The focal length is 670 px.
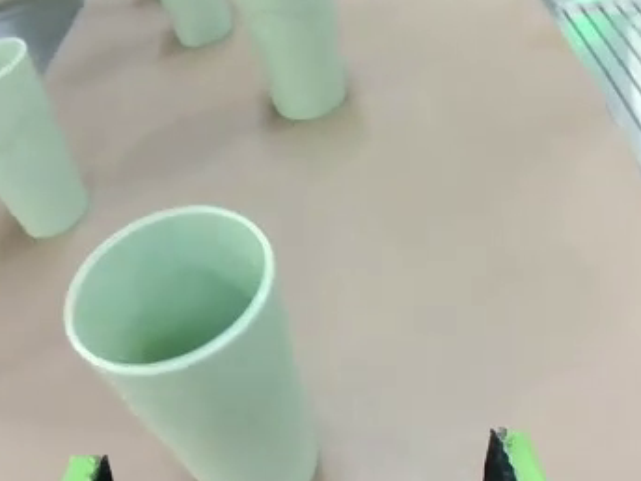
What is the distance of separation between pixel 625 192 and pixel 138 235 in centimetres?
35.9

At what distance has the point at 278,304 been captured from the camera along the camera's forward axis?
263 millimetres

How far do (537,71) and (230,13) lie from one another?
14.54 inches

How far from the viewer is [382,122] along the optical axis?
584 mm

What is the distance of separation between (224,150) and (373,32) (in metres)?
0.227

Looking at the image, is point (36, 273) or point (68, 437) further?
point (36, 273)

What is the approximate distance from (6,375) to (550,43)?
579mm

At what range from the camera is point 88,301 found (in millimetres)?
276

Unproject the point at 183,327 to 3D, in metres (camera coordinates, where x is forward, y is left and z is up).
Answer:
(0.329, 0.068, -0.043)

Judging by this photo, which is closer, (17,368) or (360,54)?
(17,368)

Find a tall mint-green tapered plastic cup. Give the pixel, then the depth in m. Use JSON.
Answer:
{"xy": [196, 368], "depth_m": 0.233}

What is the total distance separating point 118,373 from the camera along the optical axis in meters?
0.231

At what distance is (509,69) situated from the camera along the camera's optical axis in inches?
24.05

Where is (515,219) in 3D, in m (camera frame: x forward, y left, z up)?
(0.474, -0.141, 0.016)

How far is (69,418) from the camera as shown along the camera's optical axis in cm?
41.7

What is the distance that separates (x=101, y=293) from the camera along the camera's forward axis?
28.5 centimetres

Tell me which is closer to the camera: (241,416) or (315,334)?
(241,416)

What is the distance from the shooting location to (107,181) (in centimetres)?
60.2
